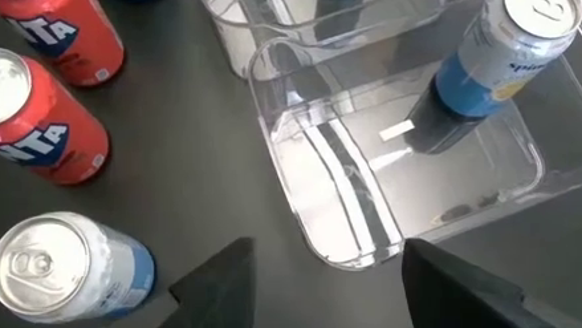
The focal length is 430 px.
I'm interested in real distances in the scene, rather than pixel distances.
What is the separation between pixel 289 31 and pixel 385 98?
11.6 cm

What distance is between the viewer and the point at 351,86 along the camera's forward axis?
413 millimetres

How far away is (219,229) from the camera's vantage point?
1.207 feet

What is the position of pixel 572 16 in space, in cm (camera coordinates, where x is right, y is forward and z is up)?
(19.3, 29.5, 10.1)

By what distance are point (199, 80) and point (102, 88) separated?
3.55 inches

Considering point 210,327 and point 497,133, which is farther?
point 497,133

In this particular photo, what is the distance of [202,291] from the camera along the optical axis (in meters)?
0.074

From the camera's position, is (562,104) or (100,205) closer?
(100,205)

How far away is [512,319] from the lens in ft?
0.210

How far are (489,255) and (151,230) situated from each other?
0.293 m

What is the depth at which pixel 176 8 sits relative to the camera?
0.432 m

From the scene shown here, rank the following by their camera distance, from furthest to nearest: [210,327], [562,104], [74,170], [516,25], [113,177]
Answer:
1. [562,104]
2. [113,177]
3. [74,170]
4. [516,25]
5. [210,327]

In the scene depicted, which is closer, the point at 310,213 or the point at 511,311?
the point at 511,311

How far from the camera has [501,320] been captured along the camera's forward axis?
65 mm

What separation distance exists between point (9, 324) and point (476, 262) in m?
0.391

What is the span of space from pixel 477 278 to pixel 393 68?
364 mm

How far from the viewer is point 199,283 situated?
0.077 meters

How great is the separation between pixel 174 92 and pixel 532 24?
296 millimetres

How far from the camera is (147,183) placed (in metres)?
0.378

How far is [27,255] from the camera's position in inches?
9.45

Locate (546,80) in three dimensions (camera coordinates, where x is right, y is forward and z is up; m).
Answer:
(0.253, 0.424, 0.082)

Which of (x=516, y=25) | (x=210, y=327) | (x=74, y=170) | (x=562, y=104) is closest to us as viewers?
(x=210, y=327)

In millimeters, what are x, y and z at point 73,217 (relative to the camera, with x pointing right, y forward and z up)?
(-131, 256, -32)
